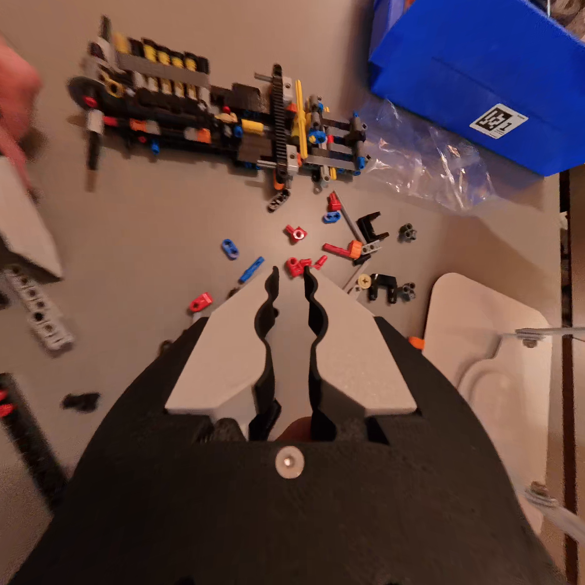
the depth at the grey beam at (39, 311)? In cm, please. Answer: 13.5
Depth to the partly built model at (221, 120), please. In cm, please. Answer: 18.2
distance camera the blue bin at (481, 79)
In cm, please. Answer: 21.4
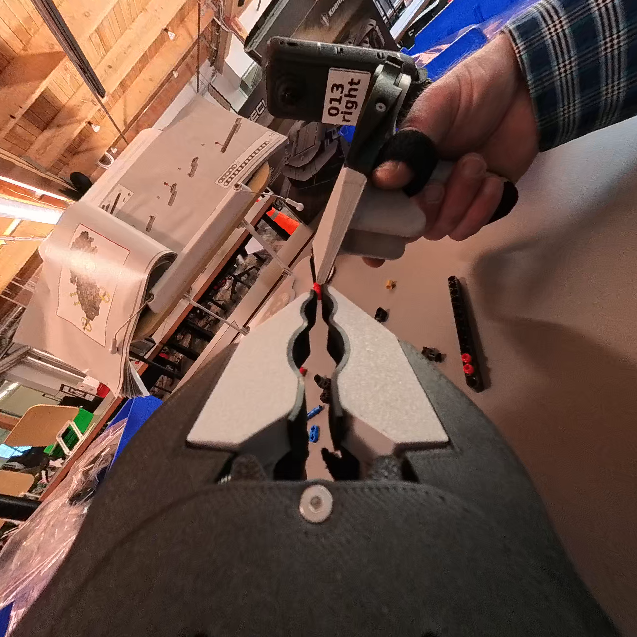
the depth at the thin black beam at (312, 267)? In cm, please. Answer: 16.3
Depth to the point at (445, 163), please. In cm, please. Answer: 17.9
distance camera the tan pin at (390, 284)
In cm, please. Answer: 28.8
